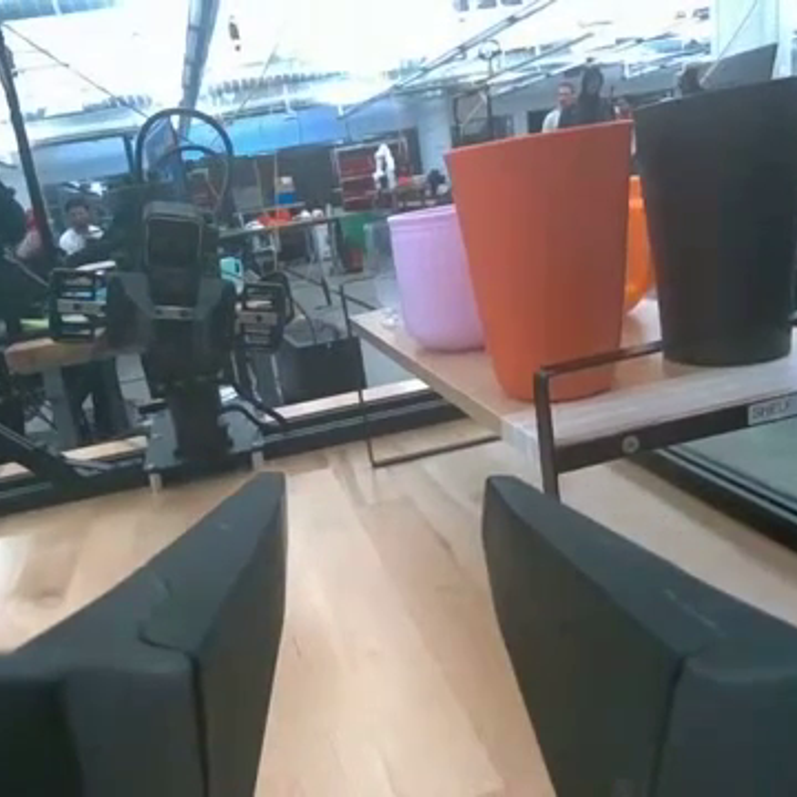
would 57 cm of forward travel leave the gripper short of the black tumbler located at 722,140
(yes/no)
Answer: no
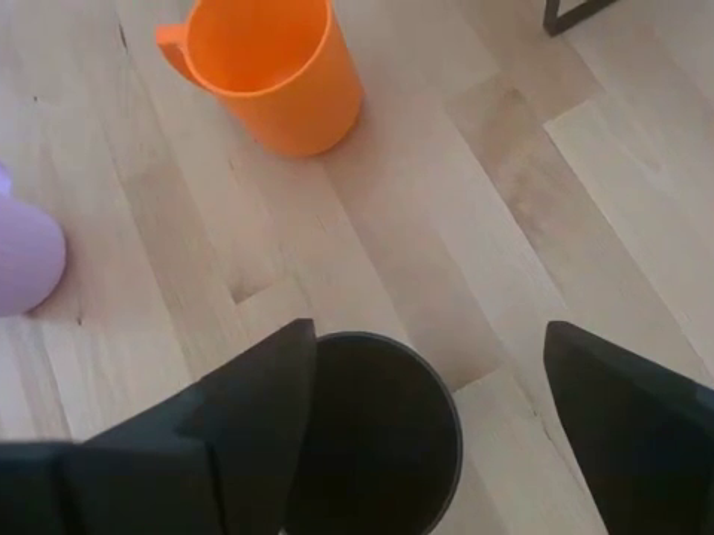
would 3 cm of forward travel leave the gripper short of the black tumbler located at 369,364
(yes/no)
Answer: yes
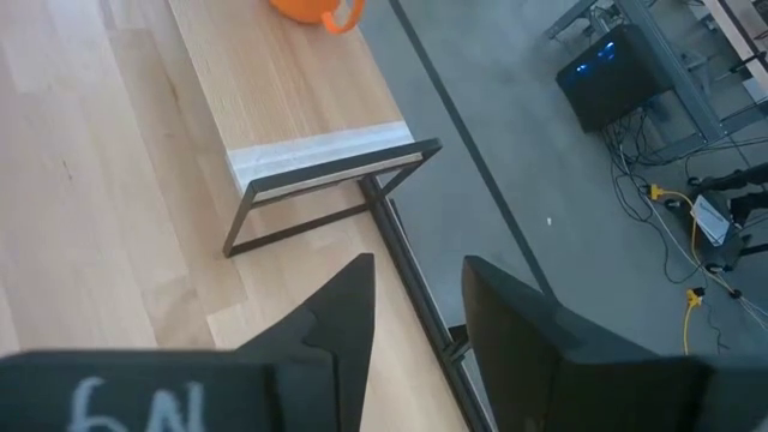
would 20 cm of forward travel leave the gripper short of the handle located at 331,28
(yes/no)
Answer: yes
